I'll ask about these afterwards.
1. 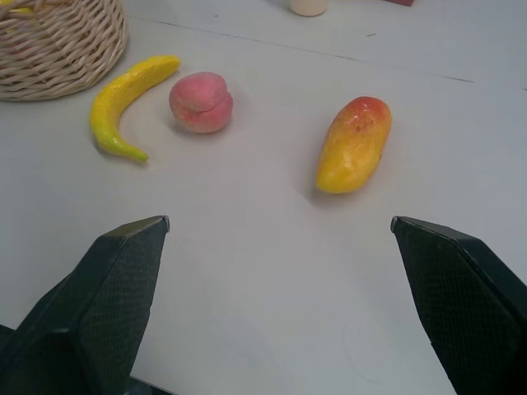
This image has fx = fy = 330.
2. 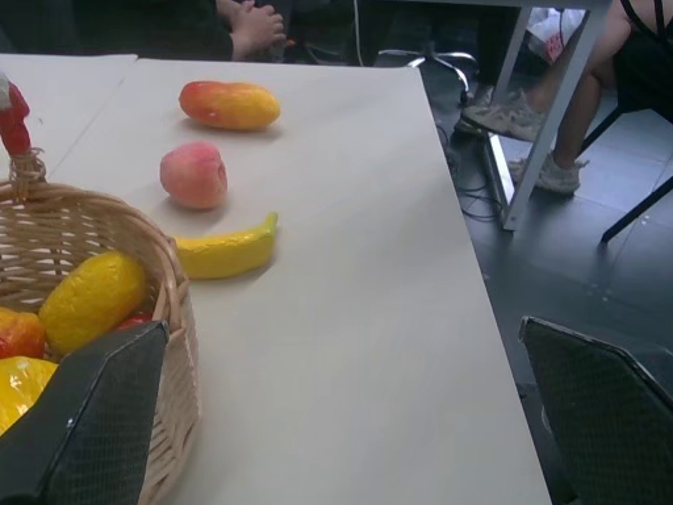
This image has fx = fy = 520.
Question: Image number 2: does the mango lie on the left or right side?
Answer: left

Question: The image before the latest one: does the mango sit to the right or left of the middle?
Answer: right

